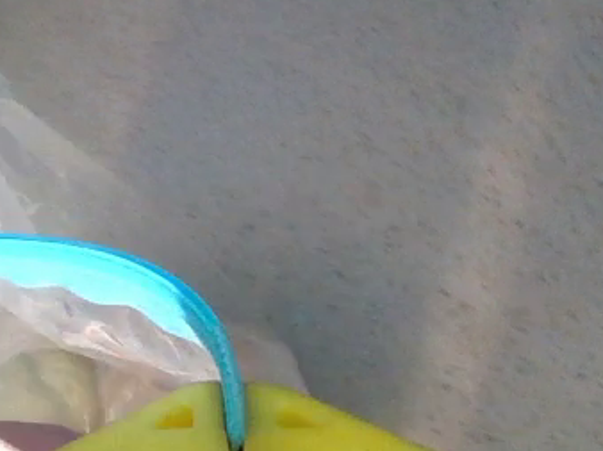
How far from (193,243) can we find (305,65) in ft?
0.441

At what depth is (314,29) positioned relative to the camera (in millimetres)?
452

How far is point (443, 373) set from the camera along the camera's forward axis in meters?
0.355

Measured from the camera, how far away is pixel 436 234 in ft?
1.246

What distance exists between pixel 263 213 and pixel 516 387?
16.4 cm

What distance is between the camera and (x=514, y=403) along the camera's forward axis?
341 mm

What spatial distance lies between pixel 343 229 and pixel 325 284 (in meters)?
0.033

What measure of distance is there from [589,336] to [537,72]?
0.145 meters

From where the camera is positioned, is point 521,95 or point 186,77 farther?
point 186,77

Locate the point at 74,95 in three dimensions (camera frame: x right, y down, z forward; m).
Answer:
(-0.169, -0.097, 0.501)

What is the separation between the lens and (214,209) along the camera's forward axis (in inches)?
16.84

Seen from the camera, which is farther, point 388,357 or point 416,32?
point 416,32

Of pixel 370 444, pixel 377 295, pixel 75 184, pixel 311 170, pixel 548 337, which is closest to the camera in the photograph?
pixel 370 444

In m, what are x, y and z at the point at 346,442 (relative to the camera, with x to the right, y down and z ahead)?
(0.005, 0.022, 0.076)

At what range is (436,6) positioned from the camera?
1.407 feet

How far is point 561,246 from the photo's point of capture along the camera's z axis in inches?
14.10

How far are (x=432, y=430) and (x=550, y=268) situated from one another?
9.7 cm

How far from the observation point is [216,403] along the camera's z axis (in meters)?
0.084

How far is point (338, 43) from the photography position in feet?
1.452

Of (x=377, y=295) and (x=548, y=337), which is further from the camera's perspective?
(x=377, y=295)

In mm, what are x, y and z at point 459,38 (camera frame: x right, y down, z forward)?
(93, -111, 417)

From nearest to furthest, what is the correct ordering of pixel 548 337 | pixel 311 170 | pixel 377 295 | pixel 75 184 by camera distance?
pixel 548 337, pixel 377 295, pixel 311 170, pixel 75 184

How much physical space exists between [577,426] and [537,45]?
203mm
